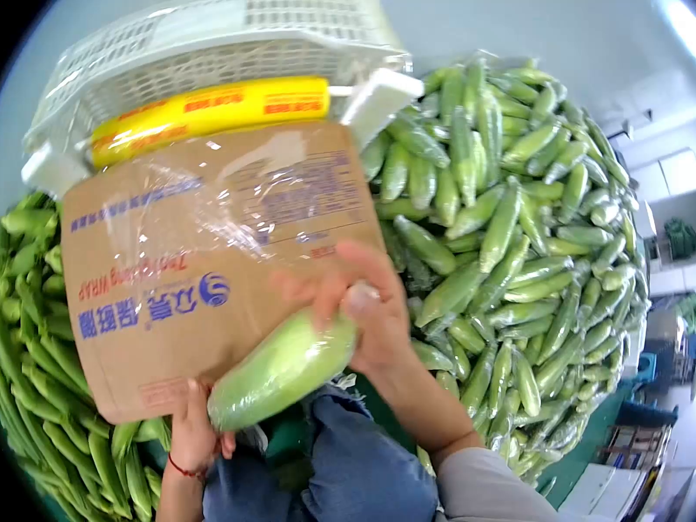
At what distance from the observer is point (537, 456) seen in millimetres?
626

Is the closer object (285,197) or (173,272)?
(173,272)

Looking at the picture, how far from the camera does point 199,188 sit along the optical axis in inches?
11.73

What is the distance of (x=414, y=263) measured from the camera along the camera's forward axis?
0.606 metres

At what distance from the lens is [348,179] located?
14.78 inches

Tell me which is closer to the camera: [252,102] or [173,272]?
[173,272]

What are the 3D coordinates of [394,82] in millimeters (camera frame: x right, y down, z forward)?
(53, -223, 279)

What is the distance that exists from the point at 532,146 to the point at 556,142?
122 millimetres

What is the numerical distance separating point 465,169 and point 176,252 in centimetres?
57.1

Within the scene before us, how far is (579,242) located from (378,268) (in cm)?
70.5

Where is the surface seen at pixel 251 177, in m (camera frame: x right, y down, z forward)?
(-0.128, -0.110, 0.327)

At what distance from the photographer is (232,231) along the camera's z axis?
0.308 metres

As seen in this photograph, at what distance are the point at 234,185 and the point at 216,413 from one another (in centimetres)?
26.7

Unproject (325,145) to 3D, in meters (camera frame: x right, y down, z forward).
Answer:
(-0.035, -0.168, 0.368)

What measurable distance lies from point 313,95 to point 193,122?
193 mm

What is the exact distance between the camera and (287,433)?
520 millimetres

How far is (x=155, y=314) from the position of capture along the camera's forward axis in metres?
0.259

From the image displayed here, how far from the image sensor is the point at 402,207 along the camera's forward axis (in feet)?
1.859

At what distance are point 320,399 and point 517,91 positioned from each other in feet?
2.994

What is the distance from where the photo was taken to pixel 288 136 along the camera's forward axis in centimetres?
35.1
